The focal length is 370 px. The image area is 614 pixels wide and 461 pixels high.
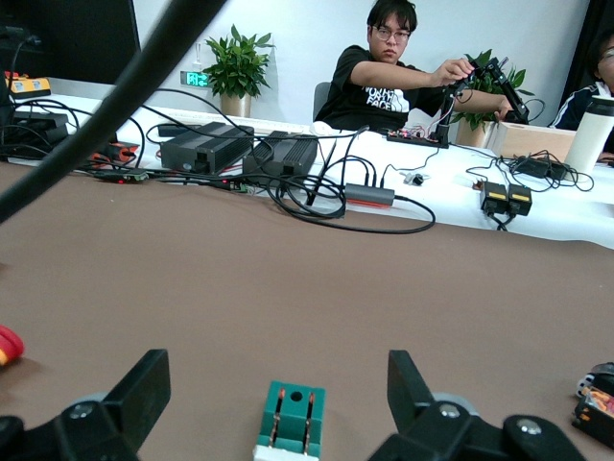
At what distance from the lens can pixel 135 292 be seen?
420 millimetres

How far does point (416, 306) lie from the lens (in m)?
0.442

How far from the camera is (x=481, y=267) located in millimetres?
535

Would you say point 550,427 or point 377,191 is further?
point 377,191

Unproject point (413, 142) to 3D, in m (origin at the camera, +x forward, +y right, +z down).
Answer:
(1.222, 0.340, -0.303)

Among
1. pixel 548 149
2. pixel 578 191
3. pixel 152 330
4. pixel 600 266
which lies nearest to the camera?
pixel 152 330

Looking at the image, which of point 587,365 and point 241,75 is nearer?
point 587,365

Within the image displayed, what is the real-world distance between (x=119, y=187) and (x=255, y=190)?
244 mm

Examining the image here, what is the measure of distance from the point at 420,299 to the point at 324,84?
5.196 feet

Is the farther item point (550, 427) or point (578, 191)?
point (578, 191)

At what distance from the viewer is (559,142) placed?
1.096 m

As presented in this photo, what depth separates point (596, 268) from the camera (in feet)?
1.840

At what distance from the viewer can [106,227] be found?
0.543m

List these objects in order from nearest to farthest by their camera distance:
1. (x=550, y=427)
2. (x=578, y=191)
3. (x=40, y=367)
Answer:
(x=550, y=427), (x=40, y=367), (x=578, y=191)

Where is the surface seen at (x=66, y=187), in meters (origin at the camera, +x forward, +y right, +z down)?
(0.648, -0.427, -0.083)

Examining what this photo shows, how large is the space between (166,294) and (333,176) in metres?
0.482

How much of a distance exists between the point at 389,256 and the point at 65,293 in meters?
0.408

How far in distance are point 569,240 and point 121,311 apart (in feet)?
2.289

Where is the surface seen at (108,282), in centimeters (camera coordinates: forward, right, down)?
(42.9, -23.3, 5.6)

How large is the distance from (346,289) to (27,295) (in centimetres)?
35.7

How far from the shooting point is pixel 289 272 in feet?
1.581

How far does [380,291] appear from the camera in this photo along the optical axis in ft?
1.520

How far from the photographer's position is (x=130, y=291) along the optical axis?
0.421 meters
